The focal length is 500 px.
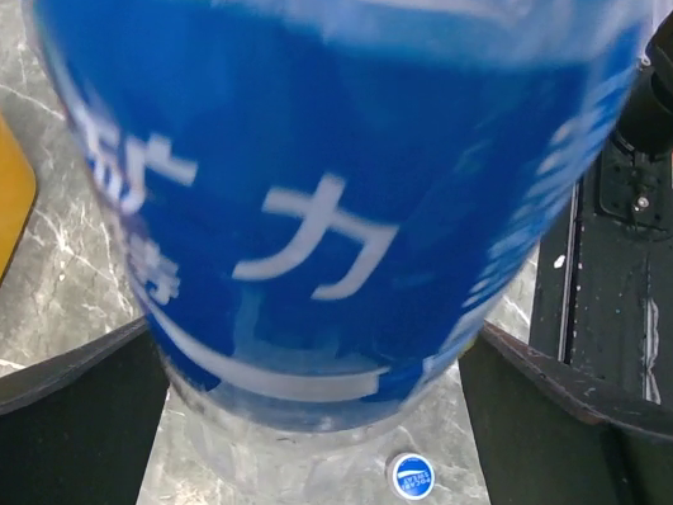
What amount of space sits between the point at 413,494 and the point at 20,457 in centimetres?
30.0

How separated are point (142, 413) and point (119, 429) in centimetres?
1.2

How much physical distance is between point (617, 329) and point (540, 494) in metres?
0.368

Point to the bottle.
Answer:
(325, 187)

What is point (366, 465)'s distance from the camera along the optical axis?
344 millimetres

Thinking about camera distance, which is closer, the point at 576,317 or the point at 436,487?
the point at 436,487

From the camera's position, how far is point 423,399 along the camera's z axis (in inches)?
14.43

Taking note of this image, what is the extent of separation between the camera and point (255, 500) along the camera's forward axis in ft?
1.066

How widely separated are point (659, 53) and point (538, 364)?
0.407 metres

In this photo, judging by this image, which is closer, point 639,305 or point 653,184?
point 639,305

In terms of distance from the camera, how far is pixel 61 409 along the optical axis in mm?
87

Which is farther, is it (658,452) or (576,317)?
(576,317)

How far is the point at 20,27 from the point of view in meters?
0.455

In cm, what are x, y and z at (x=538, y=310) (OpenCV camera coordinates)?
(16.7, 4.8, 41.0)

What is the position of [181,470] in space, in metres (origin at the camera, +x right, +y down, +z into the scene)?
(-0.104, 0.146, 0.328)

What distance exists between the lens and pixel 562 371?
96 mm

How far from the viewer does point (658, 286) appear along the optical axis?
42.4 centimetres

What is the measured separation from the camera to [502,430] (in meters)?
0.113
